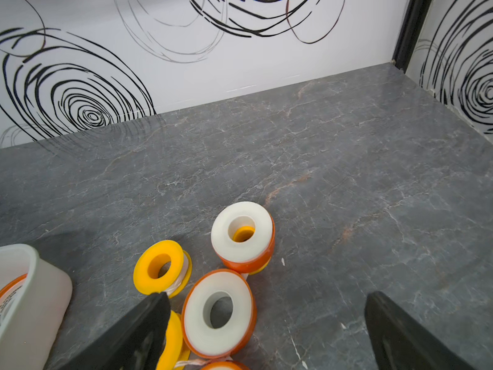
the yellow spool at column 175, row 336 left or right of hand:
left
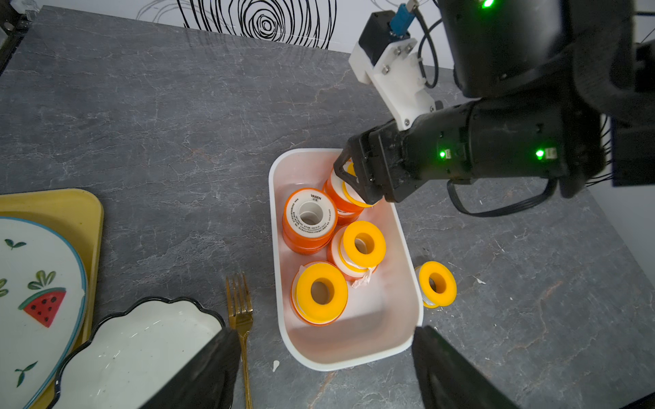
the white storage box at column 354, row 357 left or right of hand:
right
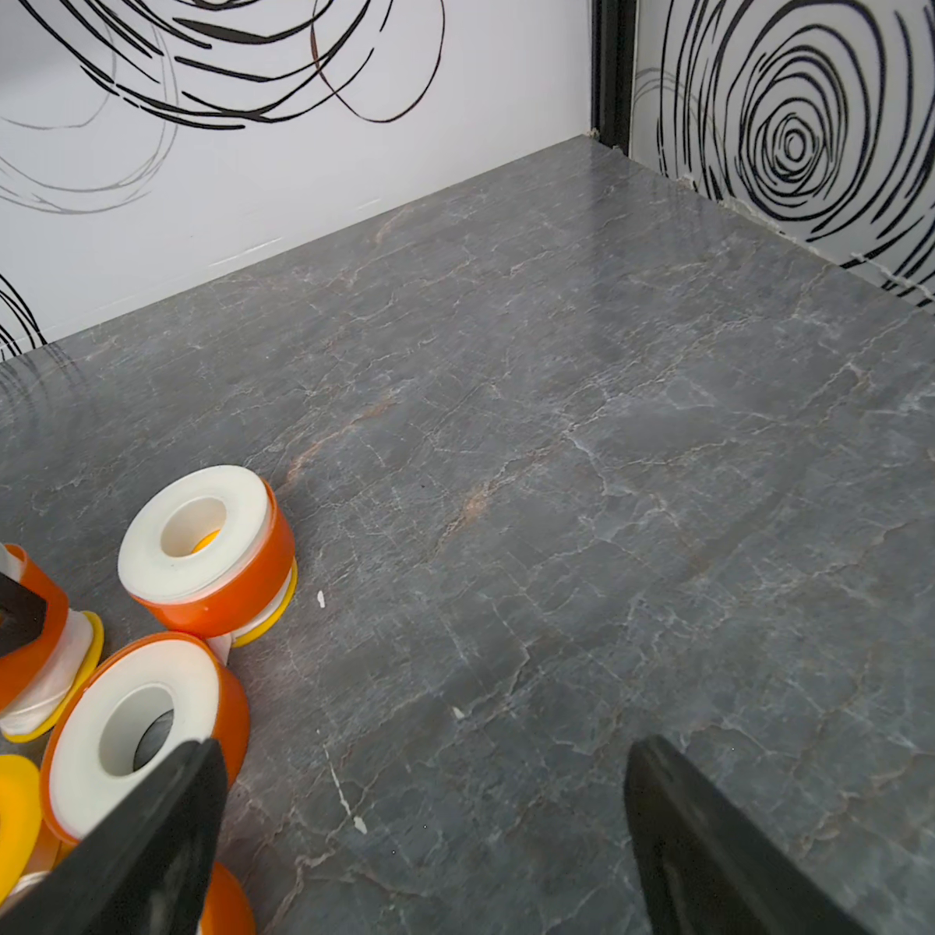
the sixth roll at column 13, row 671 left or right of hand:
left
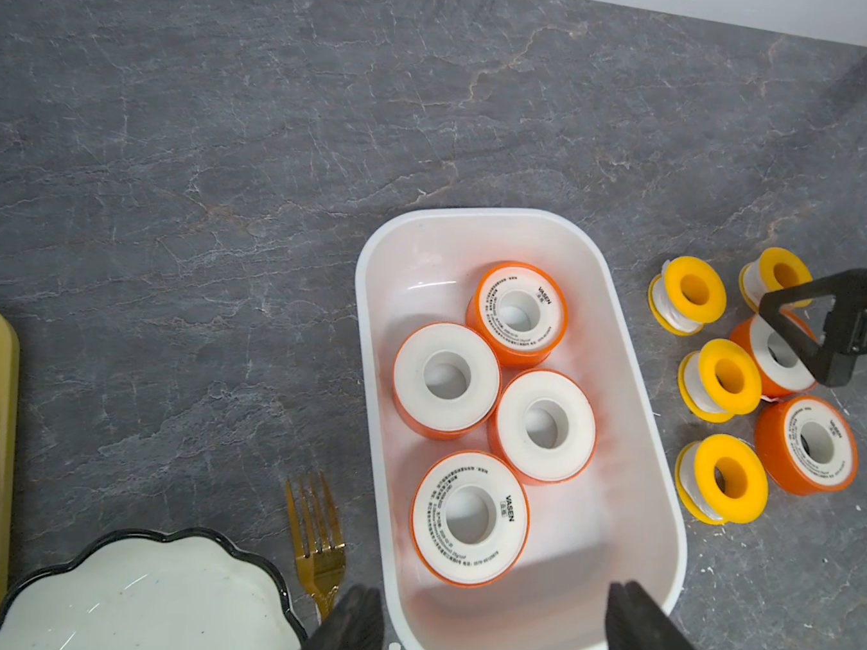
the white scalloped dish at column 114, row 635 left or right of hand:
left
